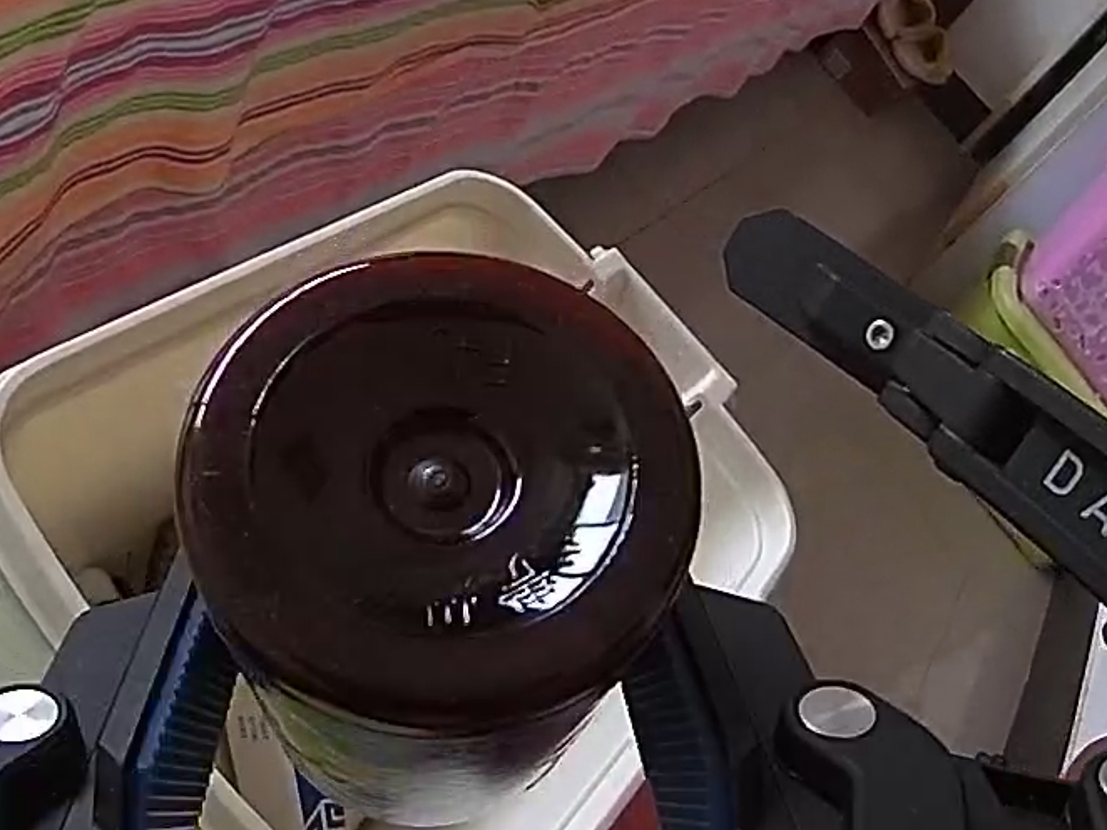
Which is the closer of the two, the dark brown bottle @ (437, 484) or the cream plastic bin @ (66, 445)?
The dark brown bottle.
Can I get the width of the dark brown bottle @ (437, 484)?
Looks like 4.6 cm.
